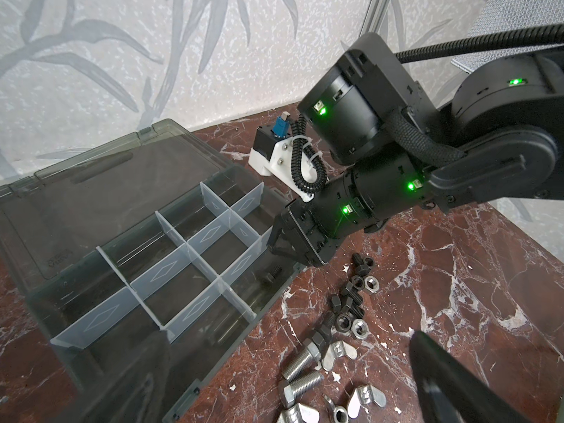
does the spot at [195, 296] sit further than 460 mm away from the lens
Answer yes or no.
No
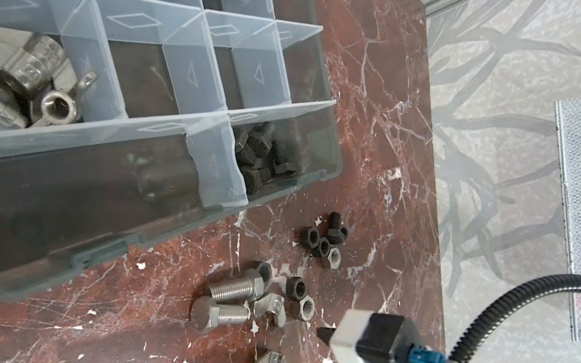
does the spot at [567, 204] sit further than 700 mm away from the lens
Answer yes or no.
No
